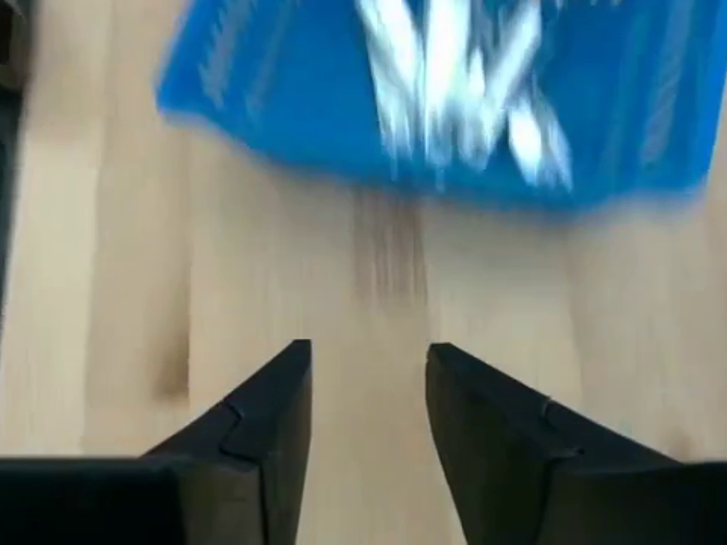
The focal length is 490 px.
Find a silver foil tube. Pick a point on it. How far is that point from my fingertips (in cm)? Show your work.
Where the fingertips would meet: at (365, 360), depth ≈ 10.9 cm
Silver foil tube: at (453, 53), depth ≈ 18.0 cm
Ahead = object depth − fingertip depth = 18.0 − 10.9 = 7.1 cm
Right of the fingertips ≈ 3.9 cm
Down from the fingertips ≈ -10.0 cm
Distance = √(ahead² + right² + down²) = √(7.1² + 3.9² + (-10.0)²) = 12.9 cm
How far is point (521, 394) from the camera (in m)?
0.08
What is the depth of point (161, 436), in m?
0.19
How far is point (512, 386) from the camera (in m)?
0.08
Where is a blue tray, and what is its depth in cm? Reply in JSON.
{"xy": [267, 73], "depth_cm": 20.1}
